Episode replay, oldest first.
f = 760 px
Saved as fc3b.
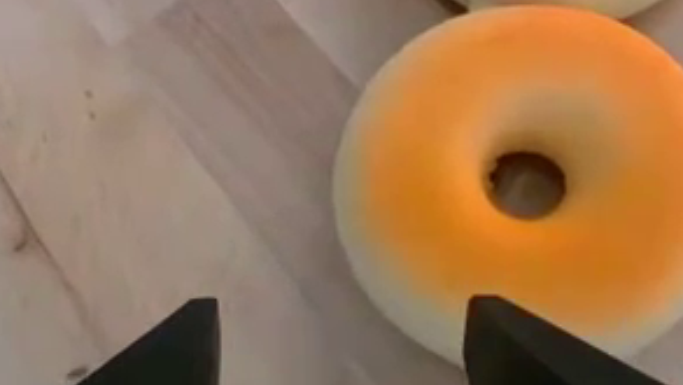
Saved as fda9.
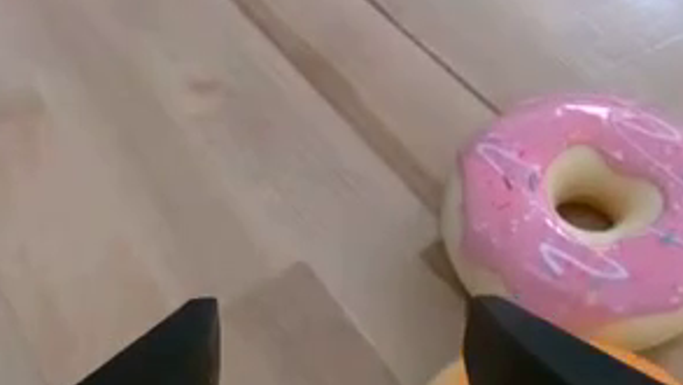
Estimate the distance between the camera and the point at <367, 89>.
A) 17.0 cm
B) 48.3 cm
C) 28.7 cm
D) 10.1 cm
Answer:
C
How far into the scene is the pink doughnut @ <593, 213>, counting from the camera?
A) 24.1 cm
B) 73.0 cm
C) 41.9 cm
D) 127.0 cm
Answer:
A
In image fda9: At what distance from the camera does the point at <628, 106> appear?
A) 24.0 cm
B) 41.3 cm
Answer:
A
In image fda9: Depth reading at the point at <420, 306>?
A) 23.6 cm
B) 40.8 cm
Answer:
A
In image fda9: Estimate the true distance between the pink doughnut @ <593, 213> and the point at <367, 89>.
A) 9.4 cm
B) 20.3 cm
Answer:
A
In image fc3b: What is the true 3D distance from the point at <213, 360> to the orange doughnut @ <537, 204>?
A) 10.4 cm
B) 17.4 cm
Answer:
A
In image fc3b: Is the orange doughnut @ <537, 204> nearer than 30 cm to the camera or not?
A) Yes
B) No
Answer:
A
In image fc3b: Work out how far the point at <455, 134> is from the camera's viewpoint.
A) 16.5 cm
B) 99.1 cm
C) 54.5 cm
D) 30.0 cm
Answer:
A
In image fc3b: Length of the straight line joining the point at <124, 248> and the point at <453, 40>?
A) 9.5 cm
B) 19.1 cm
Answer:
A
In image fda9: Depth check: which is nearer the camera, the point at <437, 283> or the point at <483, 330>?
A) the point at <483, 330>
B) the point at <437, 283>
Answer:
A
